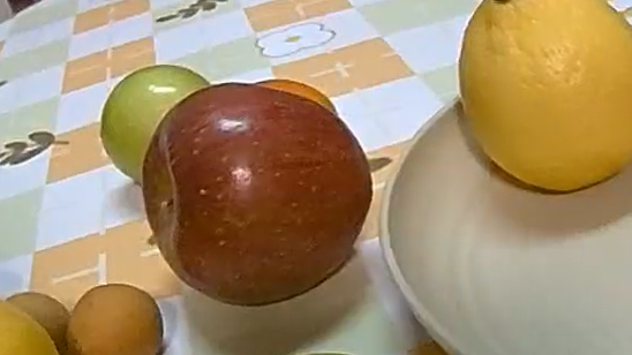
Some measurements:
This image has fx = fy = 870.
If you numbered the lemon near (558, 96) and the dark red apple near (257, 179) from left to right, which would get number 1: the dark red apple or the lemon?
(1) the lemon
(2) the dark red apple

2

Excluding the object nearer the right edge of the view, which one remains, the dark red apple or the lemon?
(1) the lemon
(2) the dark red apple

2

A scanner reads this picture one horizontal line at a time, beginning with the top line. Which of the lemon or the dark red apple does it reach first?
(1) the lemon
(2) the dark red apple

1

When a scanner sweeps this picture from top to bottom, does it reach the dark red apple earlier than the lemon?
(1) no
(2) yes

1

